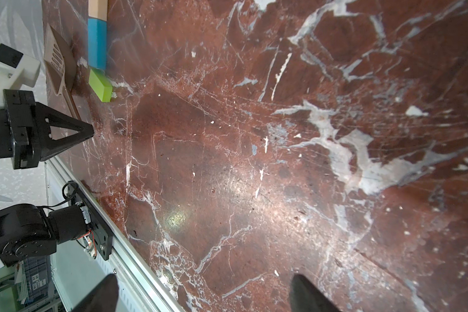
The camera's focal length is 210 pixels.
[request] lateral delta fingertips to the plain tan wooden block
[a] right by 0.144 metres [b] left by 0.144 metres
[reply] [b]
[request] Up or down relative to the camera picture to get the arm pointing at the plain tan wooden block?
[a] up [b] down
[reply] [a]
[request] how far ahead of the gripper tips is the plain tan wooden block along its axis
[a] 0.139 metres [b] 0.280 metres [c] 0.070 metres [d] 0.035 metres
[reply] [b]
